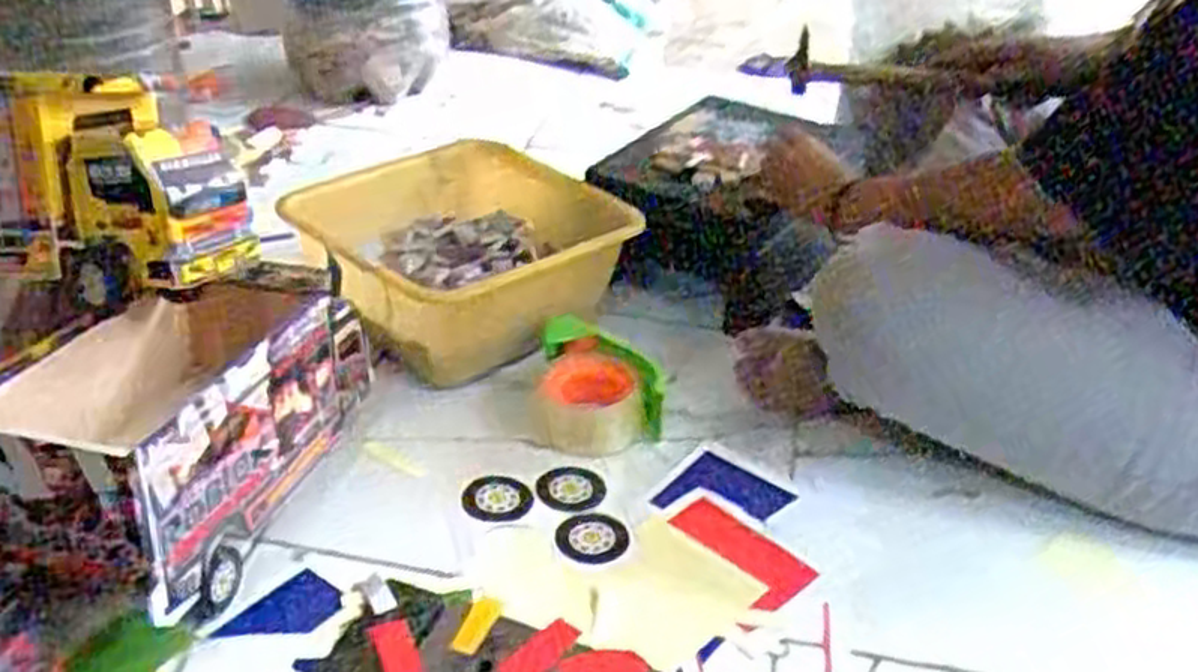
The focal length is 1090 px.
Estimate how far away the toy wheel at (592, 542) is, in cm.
87.0
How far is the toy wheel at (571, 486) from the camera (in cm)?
92.2
